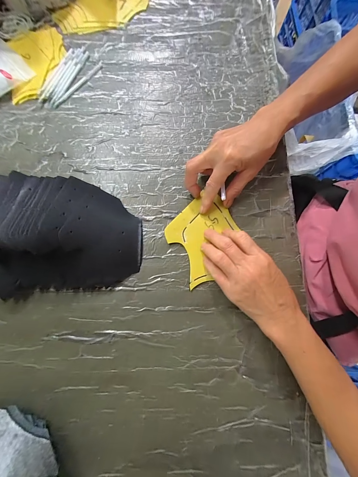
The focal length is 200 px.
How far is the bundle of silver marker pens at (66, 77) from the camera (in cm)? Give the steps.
Edge pixels: (87, 50), (39, 102)
True size ≈ 12.2 cm
Size in the image = √((87 − 39)² + (102 − 50)²) = 71 px
Depth = focal length × true size ÷ size in the image = 200 × 12.2 ÷ 71 = 34.4 cm
